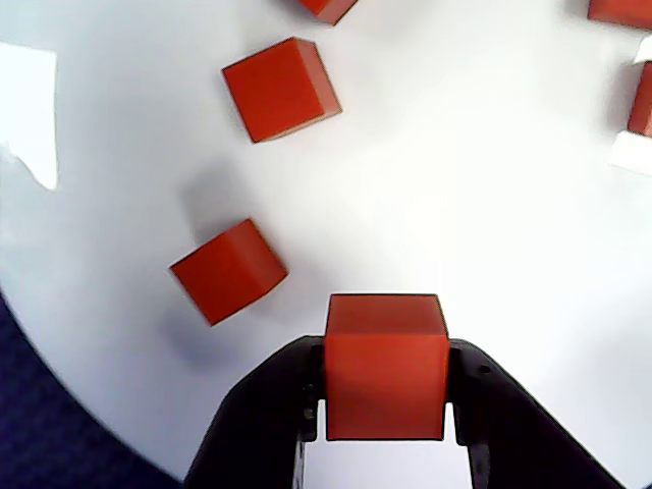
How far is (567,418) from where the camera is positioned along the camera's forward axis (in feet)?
0.550

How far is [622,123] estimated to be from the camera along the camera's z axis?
0.146m

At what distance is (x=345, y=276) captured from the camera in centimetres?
16.9

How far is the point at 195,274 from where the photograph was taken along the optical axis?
0.489 feet
